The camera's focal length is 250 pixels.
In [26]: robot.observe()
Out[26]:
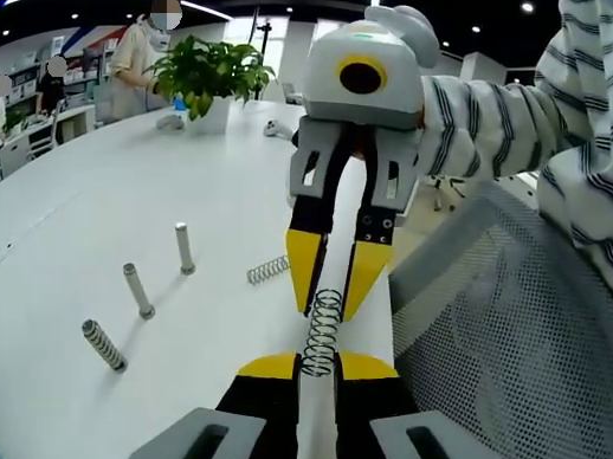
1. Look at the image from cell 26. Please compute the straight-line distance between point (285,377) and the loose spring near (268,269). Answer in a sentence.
distance from point (285,377) to the loose spring near (268,269) is roughly 7.7 inches
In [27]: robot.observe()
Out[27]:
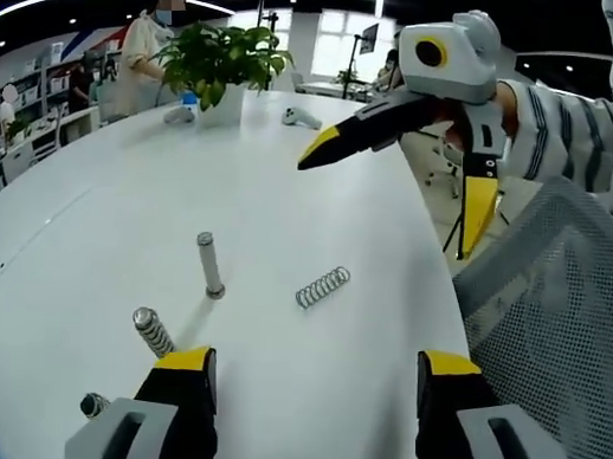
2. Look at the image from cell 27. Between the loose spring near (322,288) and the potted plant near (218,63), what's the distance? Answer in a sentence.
From the loose spring near (322,288) to the potted plant near (218,63) it is 24.1 inches.
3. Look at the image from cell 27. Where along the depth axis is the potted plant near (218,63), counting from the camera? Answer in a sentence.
The potted plant near (218,63) is at a depth of 20.1 inches.
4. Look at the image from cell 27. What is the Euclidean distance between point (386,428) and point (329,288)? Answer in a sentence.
The actual distance between point (386,428) and point (329,288) is close to 5.0 inches.
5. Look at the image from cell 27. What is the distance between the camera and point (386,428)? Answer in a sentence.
The distance between the lens and point (386,428) is 4.6 inches.
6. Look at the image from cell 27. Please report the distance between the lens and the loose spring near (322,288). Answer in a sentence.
The distance from the camera to the loose spring near (322,288) comes out to 8.5 inches.
